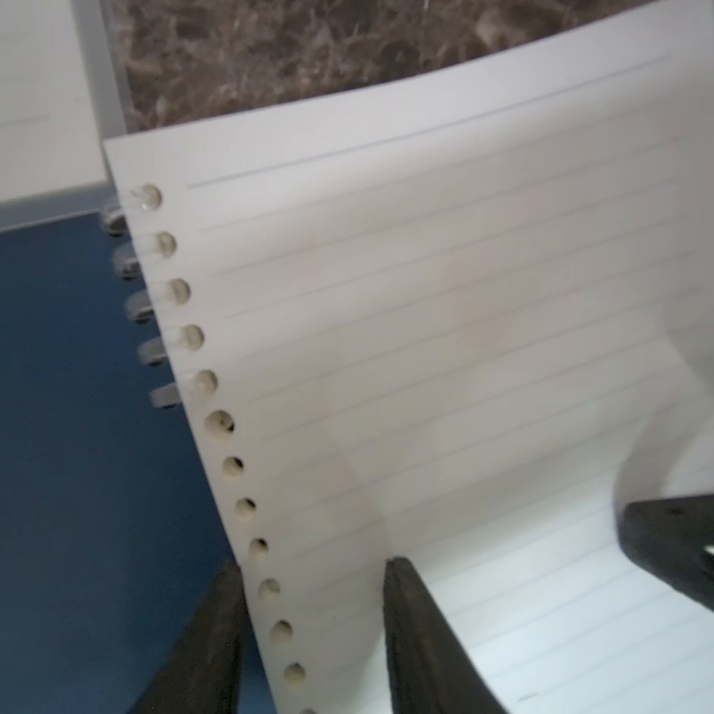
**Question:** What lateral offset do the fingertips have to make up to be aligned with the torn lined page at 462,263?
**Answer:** Right by 3.7 centimeters.

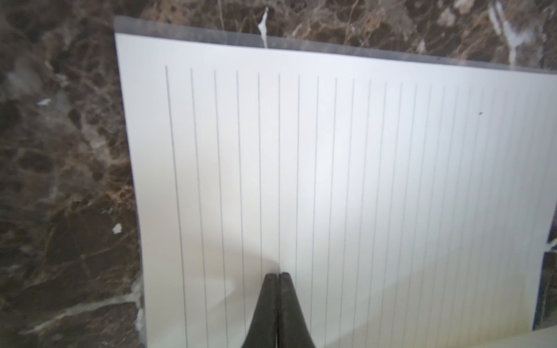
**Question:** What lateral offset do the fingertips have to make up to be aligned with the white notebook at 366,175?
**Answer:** Right by 4.6 centimeters.

